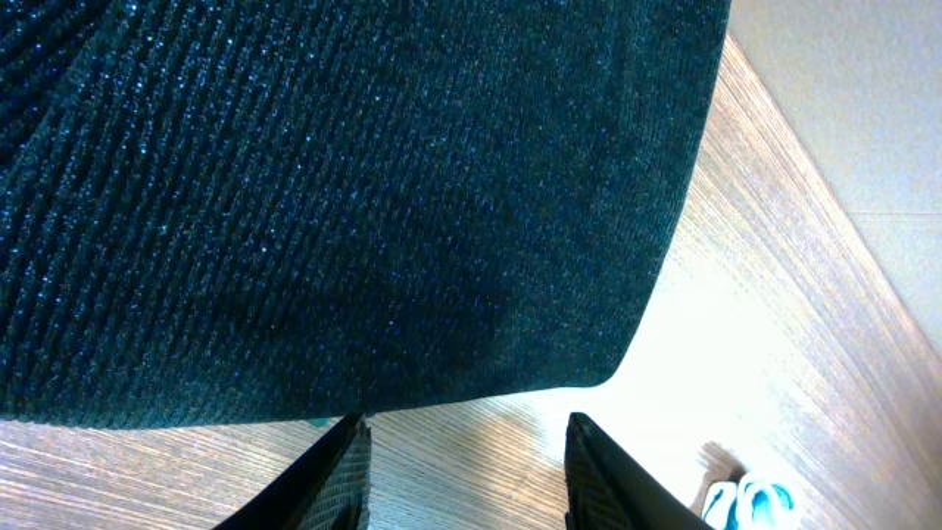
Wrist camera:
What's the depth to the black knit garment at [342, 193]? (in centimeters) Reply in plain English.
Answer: Its depth is about 10.4 centimeters.
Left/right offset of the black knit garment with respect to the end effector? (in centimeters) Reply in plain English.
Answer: Roughly 2.7 centimeters to the left for the black knit garment.
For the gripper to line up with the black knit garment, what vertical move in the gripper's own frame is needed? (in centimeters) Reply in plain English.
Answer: 4.1 centimeters up relative to the gripper axis.
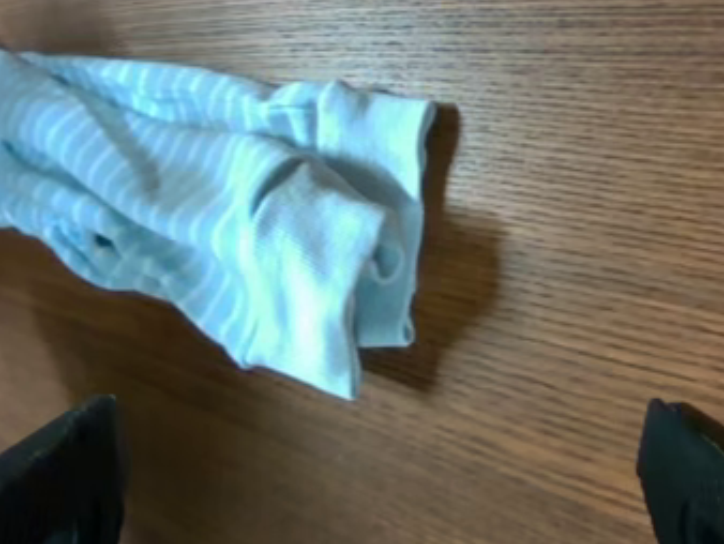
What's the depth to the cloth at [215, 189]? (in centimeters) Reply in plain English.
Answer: Its depth is about 20.4 centimeters.
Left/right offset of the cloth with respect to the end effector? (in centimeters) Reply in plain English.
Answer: Roughly 5.5 centimeters to the left for the cloth.
